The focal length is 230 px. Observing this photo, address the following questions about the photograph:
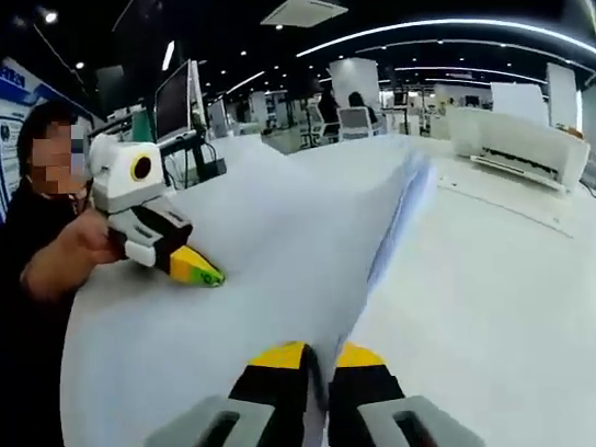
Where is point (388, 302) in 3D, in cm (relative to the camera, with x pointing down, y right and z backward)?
(5.7, 6.5, -15.0)

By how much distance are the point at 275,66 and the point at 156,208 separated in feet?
19.95

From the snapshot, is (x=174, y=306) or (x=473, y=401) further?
(x=174, y=306)

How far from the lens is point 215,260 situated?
0.764 ft

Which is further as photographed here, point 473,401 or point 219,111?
point 219,111

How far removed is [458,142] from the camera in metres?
0.50

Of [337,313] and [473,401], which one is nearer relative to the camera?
[473,401]

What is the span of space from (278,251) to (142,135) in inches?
58.19

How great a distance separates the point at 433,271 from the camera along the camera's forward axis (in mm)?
168

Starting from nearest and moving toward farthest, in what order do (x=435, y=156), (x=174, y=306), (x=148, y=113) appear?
(x=174, y=306)
(x=435, y=156)
(x=148, y=113)

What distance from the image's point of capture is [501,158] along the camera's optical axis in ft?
1.37

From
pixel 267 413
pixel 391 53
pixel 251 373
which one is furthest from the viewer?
pixel 391 53

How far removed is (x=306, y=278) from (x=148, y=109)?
1612 millimetres

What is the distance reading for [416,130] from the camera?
11.692ft

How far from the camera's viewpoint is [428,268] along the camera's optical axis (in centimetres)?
17.1

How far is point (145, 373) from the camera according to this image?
0.11 meters

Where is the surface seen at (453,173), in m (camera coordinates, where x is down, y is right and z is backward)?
(-0.107, 0.310, -0.384)

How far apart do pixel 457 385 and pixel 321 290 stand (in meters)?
0.12

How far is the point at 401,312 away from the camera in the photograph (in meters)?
0.14

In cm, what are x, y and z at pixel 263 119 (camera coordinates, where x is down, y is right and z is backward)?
(-257.8, -88.6, -530.1)

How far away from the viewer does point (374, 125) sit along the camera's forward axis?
112.36 inches

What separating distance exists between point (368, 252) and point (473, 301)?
0.11 meters

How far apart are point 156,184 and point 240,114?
5920mm
